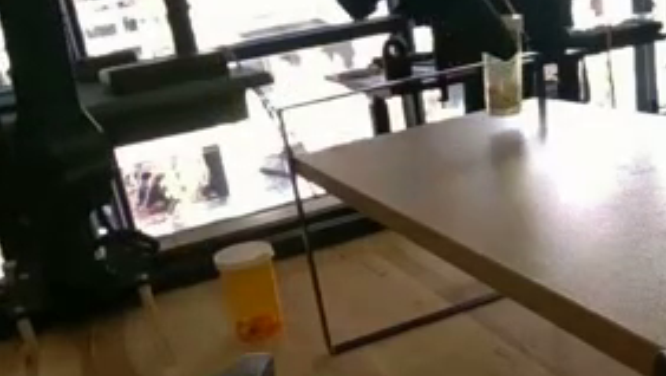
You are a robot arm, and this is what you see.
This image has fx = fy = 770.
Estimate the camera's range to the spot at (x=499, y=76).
Roughly 53.3 cm from the viewpoint.
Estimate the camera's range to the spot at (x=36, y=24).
Roughly 65.2 cm from the viewpoint.
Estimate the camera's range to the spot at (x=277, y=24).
Roughly 391.8 cm from the viewpoint.
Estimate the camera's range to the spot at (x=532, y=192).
Roughly 34.8 cm from the viewpoint.
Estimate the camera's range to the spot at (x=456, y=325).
Roughly 55.8 cm from the viewpoint.
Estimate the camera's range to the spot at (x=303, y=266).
Roughly 74.5 cm from the viewpoint.
